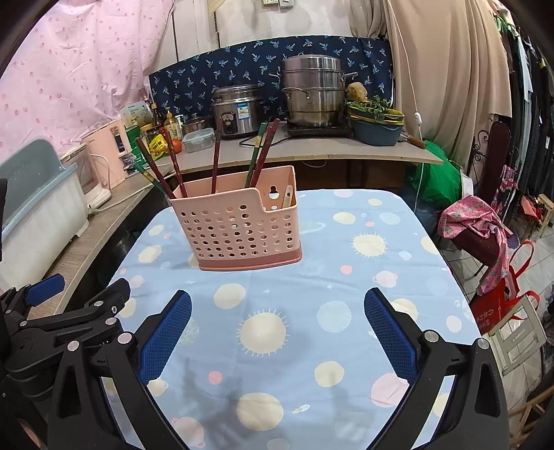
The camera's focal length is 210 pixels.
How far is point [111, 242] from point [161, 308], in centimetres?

roughly 44.4 centimetres

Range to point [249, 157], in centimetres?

roughly 70.2 centimetres

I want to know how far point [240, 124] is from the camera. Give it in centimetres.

roughly 87.0 centimetres

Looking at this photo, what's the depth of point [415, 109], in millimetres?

roughly 837 millimetres

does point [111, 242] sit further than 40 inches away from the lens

no

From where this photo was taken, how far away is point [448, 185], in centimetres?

roughly 75.2 centimetres

